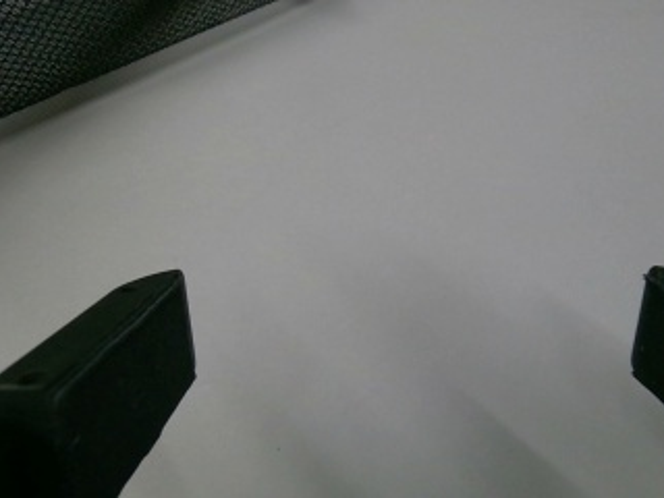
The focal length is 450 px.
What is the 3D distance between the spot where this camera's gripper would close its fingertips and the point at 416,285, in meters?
0.057

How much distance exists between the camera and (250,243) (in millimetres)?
186

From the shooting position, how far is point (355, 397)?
0.142 meters

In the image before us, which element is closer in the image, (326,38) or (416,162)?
(416,162)

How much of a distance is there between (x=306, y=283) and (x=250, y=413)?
5.1 centimetres

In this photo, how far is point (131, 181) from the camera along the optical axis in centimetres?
21.6

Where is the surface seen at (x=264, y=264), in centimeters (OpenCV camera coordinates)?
(-2.6, 0.6, 17.8)

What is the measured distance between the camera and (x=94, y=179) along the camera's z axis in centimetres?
21.9

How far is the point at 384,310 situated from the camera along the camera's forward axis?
0.161 m

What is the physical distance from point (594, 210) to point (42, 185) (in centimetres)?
24.7

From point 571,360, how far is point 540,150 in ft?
0.357

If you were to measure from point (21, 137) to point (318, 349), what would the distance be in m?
0.200

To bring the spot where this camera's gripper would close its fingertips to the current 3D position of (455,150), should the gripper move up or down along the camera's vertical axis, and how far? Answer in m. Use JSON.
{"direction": "up", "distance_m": 0.054}

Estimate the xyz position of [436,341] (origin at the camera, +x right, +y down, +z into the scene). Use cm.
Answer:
(3.6, 3.1, 15.1)

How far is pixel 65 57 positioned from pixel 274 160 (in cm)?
12.9

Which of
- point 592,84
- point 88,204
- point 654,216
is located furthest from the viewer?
point 592,84

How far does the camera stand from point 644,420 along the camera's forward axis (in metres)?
0.128

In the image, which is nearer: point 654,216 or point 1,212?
point 654,216

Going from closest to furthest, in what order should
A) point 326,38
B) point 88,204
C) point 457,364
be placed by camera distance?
point 457,364 → point 88,204 → point 326,38

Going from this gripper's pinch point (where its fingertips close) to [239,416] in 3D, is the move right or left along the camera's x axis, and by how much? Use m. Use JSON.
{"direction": "left", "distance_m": 0.047}

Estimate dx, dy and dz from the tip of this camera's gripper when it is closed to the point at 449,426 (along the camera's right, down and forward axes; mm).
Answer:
(17, 47, 22)

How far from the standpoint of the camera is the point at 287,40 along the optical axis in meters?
0.296

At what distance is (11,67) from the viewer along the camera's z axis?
233 millimetres

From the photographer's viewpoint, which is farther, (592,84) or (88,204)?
(592,84)

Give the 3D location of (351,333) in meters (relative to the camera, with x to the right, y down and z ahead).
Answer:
(0.007, 0.029, 0.156)

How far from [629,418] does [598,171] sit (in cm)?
11.4

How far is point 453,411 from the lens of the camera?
0.136 m
